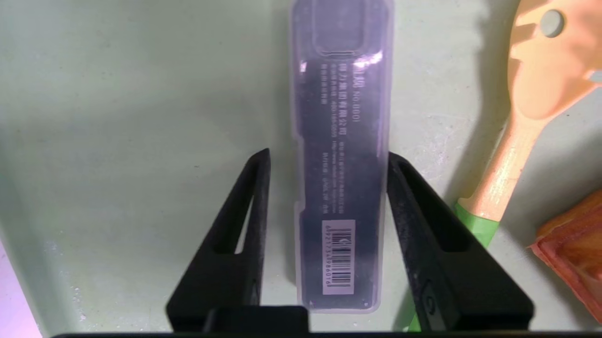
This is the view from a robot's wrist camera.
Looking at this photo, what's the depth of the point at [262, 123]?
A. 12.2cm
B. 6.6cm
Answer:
A
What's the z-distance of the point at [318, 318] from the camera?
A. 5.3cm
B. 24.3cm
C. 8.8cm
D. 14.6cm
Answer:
D
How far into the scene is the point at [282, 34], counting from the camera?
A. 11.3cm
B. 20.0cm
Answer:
A
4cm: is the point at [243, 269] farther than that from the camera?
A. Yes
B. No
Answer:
A
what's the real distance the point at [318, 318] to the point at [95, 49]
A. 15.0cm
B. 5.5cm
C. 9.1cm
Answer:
A
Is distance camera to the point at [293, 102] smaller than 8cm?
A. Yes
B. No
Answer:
B
